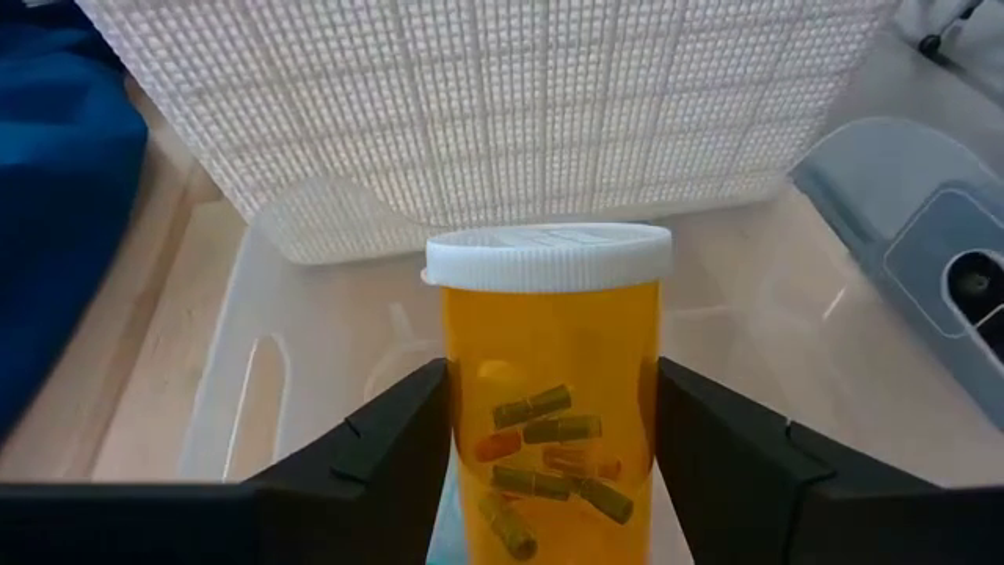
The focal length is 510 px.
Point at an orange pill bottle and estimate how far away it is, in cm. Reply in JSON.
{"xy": [549, 284], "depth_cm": 8.2}
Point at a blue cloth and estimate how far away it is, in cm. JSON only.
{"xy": [47, 196], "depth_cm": 21.5}
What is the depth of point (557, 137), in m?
0.199
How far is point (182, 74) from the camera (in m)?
0.158
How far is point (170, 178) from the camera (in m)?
0.293
